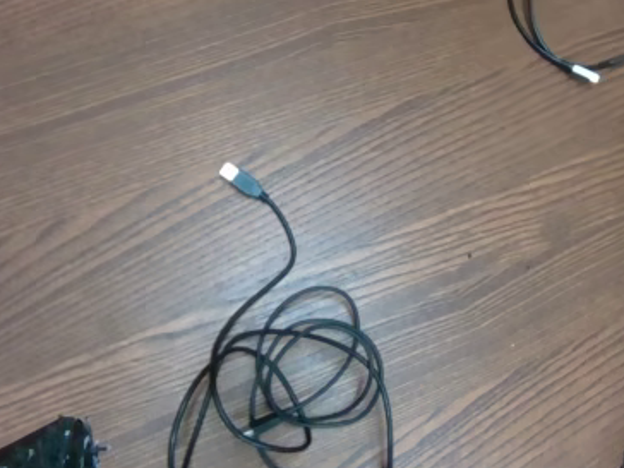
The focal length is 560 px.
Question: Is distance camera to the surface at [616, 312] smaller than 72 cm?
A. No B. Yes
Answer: B

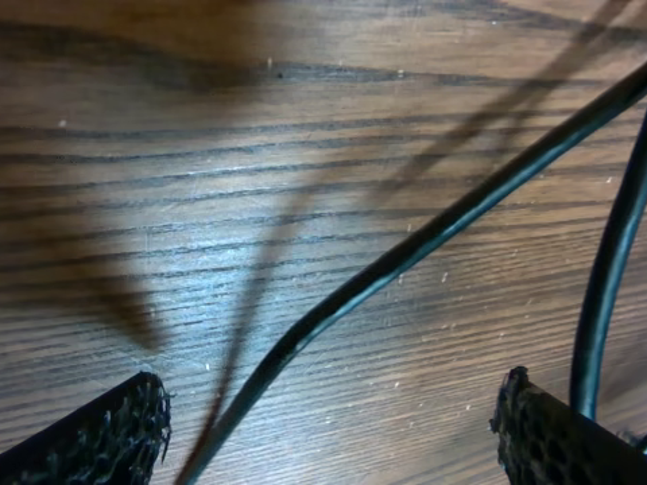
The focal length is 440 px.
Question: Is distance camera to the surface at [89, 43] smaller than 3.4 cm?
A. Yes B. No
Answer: B

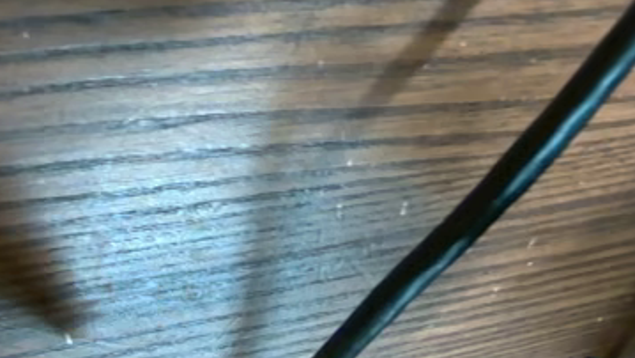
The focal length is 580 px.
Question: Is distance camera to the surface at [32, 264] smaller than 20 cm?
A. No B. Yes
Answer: B

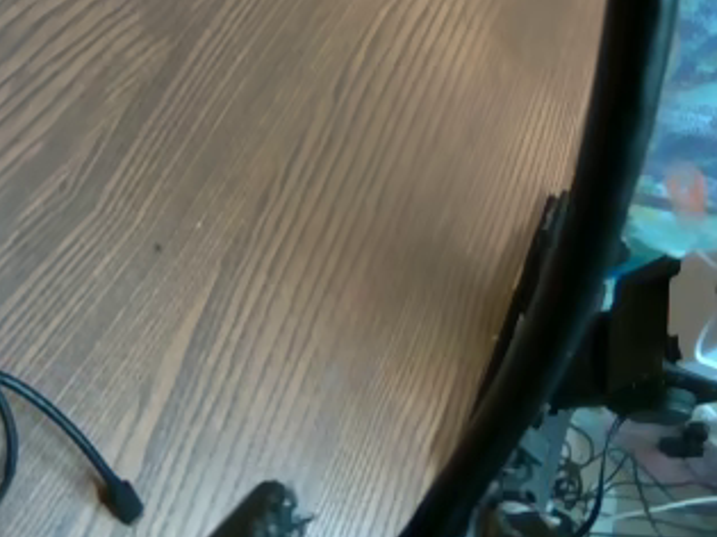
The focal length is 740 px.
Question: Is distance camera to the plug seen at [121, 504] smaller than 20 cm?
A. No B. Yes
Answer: A

